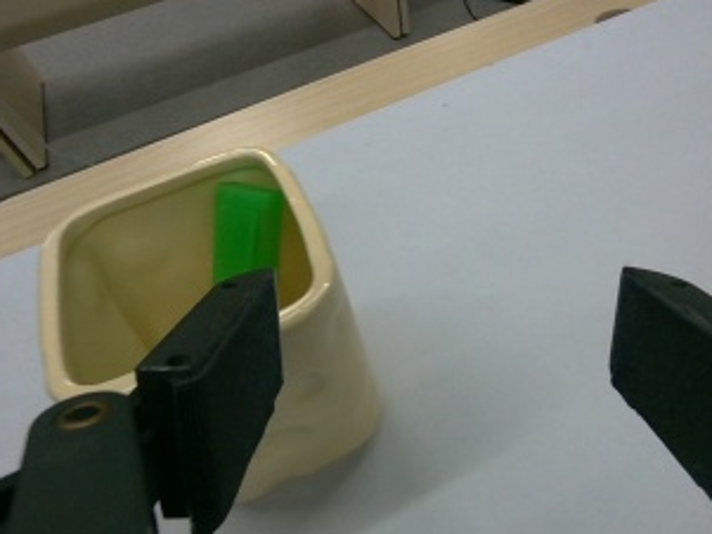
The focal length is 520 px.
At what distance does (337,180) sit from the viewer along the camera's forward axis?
13.30 inches

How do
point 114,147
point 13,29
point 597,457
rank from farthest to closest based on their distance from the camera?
point 114,147 → point 13,29 → point 597,457

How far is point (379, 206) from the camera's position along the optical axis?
1.041ft

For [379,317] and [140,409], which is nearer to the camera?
[140,409]

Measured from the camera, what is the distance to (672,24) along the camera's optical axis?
38.2 cm

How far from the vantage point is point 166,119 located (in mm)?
1653

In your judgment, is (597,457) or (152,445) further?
(597,457)

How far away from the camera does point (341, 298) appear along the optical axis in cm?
15.8

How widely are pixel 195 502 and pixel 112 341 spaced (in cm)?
13.3

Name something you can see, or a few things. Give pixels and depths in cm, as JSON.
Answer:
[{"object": "green block", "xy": [247, 230], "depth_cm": 18.2}, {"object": "cup", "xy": [311, 372], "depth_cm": 16.1}]

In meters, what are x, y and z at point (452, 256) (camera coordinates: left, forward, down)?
(-0.055, 0.284, -0.006)

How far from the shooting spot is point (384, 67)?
0.449 metres

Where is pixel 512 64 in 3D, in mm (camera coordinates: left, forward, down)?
(-120, 382, -155)

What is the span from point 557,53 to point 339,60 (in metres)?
1.446

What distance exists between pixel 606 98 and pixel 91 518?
38.1 centimetres

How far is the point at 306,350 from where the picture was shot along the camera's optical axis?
0.152m

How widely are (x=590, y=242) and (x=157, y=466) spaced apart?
259 mm

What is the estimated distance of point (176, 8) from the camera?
214.9 centimetres
